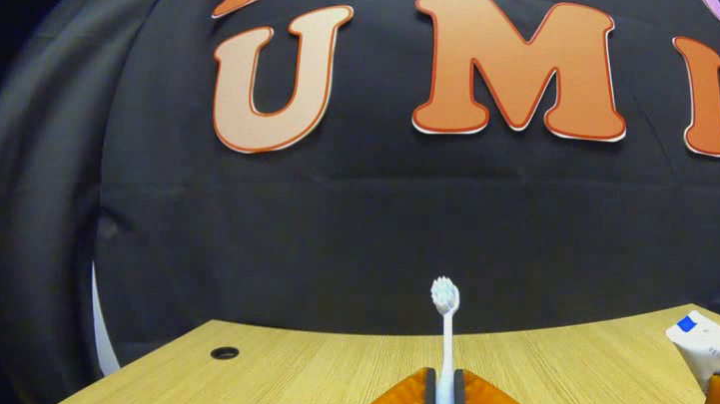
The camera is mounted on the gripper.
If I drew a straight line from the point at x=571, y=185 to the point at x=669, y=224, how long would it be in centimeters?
25.9 cm.
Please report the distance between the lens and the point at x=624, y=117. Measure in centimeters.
42.0 cm.
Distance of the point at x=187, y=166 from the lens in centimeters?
63.3 cm.
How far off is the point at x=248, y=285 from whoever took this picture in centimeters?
62.0 cm.
